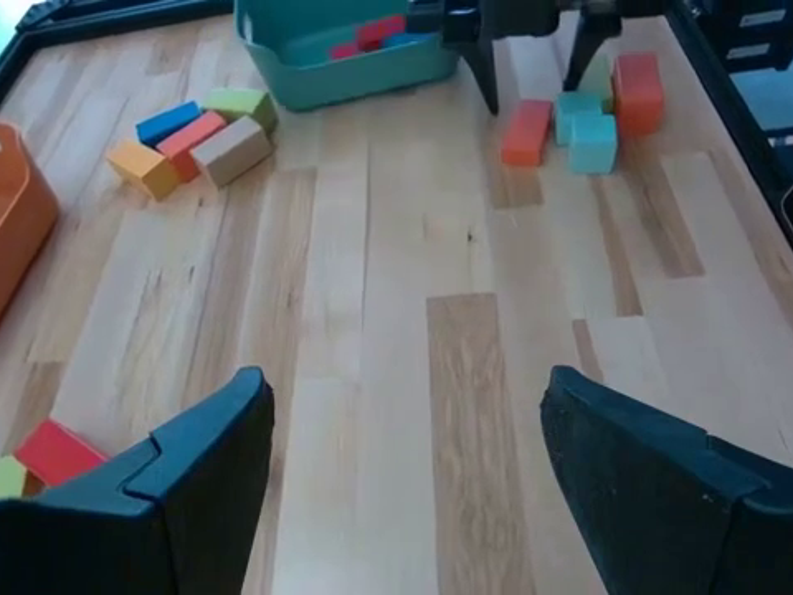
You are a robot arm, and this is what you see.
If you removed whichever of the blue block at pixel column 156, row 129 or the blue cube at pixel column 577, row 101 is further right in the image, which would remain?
the blue block
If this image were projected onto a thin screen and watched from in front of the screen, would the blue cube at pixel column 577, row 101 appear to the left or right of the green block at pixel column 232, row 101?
right
